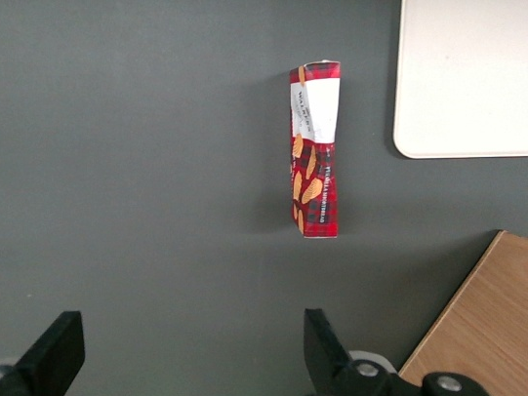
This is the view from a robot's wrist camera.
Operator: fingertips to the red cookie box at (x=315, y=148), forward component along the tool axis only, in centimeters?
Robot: Close to 30.6 cm.
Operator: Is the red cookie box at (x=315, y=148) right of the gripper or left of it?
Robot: Should be right.
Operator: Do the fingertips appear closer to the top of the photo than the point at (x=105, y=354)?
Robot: Yes.
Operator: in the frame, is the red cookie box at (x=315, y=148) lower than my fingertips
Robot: No.
